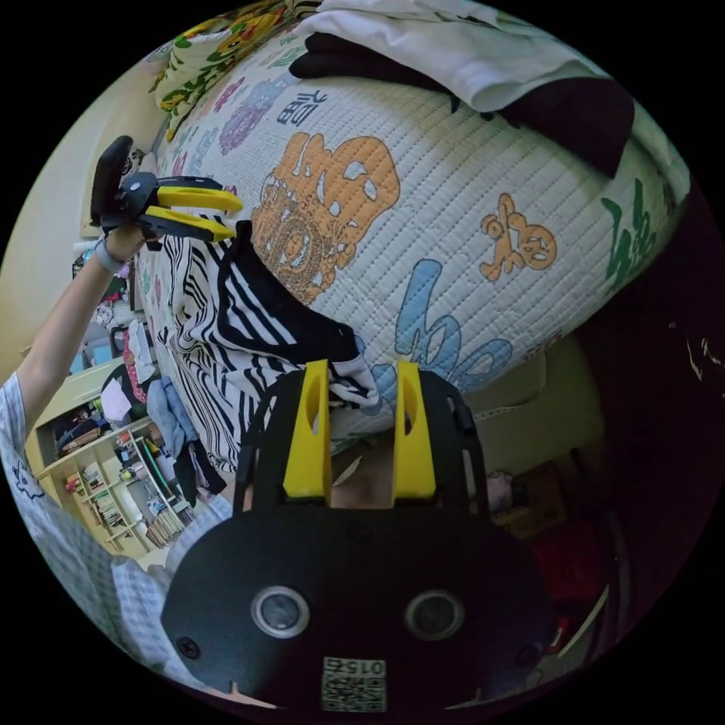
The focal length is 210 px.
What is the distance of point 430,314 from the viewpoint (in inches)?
5.32

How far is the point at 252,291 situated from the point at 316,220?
100mm

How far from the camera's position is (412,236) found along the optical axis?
0.399 ft

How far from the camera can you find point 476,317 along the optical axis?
0.416 feet

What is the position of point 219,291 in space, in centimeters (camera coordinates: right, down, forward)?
(-17.7, -9.2, 21.5)

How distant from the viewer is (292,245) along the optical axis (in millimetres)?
168

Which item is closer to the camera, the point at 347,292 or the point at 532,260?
the point at 532,260

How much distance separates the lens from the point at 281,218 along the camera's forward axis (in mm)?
165

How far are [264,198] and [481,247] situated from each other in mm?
215

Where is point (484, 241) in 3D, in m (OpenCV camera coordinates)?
(0.074, -0.077, 0.105)

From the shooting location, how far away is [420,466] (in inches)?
2.60

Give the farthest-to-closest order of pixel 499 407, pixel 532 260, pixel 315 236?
pixel 499 407 > pixel 315 236 > pixel 532 260

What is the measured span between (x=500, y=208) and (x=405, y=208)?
6.2 cm

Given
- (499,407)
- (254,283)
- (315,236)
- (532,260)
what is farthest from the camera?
(499,407)

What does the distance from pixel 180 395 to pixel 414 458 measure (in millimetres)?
829

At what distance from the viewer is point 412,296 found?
5.30 inches

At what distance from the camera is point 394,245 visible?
129 millimetres

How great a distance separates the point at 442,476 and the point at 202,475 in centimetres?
87.4

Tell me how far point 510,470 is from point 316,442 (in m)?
0.795

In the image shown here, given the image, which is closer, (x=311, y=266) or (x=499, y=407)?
(x=311, y=266)

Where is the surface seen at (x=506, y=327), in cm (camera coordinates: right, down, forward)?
(9.7, -2.7, 12.5)

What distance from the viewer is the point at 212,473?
0.597 meters

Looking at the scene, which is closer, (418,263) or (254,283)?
(418,263)
